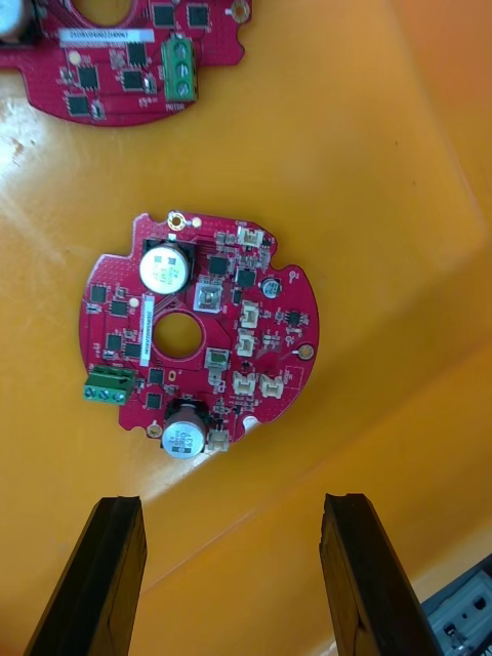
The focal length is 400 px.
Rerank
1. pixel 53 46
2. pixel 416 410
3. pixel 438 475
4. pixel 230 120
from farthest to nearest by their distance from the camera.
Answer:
pixel 416 410 > pixel 438 475 > pixel 230 120 > pixel 53 46

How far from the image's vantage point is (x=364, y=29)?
5.57 inches

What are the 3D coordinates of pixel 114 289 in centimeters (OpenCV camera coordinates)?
(-4.5, -1.0, 14.8)

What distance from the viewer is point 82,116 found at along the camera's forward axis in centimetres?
13.0

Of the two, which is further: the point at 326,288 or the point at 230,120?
the point at 326,288

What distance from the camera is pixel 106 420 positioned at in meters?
0.17

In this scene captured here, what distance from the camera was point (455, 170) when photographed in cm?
16.5

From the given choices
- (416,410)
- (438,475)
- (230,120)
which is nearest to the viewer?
(230,120)

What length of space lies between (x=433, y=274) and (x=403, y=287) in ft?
0.05

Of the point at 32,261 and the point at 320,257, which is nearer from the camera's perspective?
the point at 32,261

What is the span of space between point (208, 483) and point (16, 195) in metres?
0.14

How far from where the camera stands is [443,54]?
14.0 cm

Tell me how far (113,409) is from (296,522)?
0.319ft

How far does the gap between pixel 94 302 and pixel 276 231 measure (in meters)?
0.07

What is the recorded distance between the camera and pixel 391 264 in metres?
0.17

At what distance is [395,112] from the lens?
0.504ft

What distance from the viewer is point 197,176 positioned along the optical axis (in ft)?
0.48

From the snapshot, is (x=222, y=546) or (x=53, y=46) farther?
(x=222, y=546)

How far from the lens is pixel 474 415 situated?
174mm

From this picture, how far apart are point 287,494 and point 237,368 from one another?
0.08 meters

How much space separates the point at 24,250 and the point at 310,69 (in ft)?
0.40

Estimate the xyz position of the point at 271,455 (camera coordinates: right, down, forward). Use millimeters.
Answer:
(16, 65, 190)

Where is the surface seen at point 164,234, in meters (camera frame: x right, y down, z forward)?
(-0.025, -0.030, 0.143)
